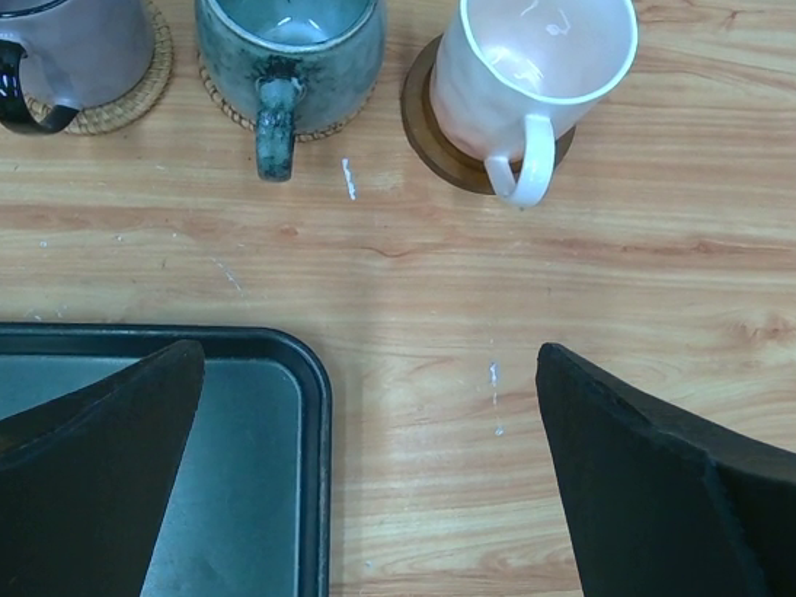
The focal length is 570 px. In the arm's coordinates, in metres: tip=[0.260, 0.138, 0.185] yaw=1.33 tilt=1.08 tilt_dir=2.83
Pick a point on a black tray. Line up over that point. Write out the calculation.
Black tray: pixel (239, 565)
Where the gripper would land: (337, 382)
Offset right in the image ≈ -0.049 m
Offset up in the image ≈ -0.094 m
Image right, in the arm's axes = (cos(yaw), sin(yaw)) = (cos(1.33), sin(1.33)) = (0.238, 0.971)
Image up, in the arm's axes = (-sin(yaw), cos(yaw)) = (-0.971, 0.238)
Move = offset right * image right + offset up * image up = -0.049 * (0.238, 0.971) + (-0.094) * (-0.971, 0.238) = (0.080, -0.070) m
Target = tip + move = (0.260, 0.138) + (0.080, -0.070) = (0.340, 0.068) m
Distance to move = sqrt(0.080^2 + (-0.070)^2) = 0.106 m
Already lined up (within 0.02 m)? 0.106 >= 0.02, so no
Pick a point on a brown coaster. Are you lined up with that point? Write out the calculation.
Brown coaster: pixel (462, 171)
Where the gripper would land: (337, 382)
Offset right in the image ≈ 0.070 m
Offset up in the image ≈ 0.123 m
Image right, in the arm's axes = (cos(yaw), sin(yaw)) = (cos(1.33), sin(1.33)) = (0.238, 0.971)
Image up, in the arm's axes = (-sin(yaw), cos(yaw)) = (-0.971, 0.238)
Move = offset right * image right + offset up * image up = 0.070 * (0.238, 0.971) + 0.123 * (-0.971, 0.238) = (-0.103, 0.097) m
Target = tip + move = (0.260, 0.138) + (-0.103, 0.097) = (0.157, 0.235) m
Distance to move = sqrt((-0.103)^2 + 0.097^2) = 0.141 m
Lined up (within 0.02 m)? 0.141 >= 0.02, so no
